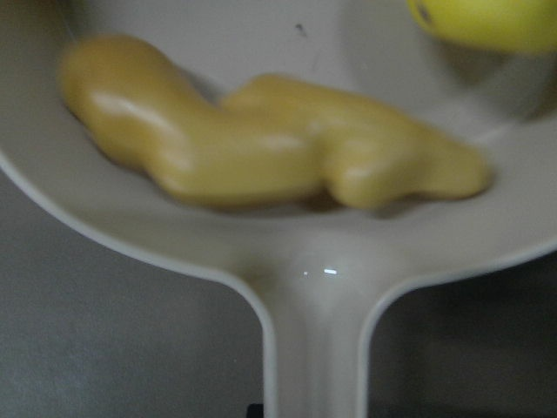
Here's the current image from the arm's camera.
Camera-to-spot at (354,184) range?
In this image, the depth of the spot at (354,184) is roughly 0.137 m.
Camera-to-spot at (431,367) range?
In this image, the depth of the spot at (431,367) is roughly 0.183 m.
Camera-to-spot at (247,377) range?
In this image, the depth of the spot at (247,377) is roughly 0.190 m.
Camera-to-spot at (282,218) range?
In this image, the depth of the spot at (282,218) is roughly 0.157 m.
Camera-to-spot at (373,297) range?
In this image, the depth of the spot at (373,297) is roughly 0.135 m.
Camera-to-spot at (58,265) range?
In this image, the depth of the spot at (58,265) is roughly 0.182 m.
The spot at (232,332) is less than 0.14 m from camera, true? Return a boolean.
False
